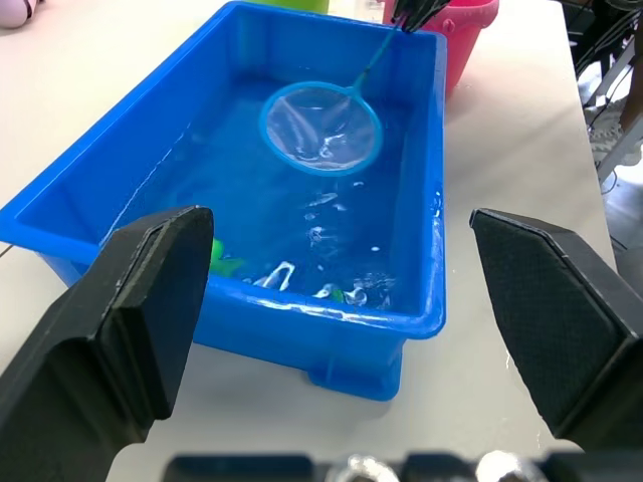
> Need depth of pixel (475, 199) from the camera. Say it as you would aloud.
Twenty-nine centimetres.
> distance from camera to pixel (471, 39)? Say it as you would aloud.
Thirty-four centimetres.
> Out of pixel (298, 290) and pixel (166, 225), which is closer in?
Pixel (166, 225).
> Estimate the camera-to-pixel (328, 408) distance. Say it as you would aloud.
Nineteen centimetres.
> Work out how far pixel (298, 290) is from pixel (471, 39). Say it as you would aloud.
Twenty-eight centimetres.
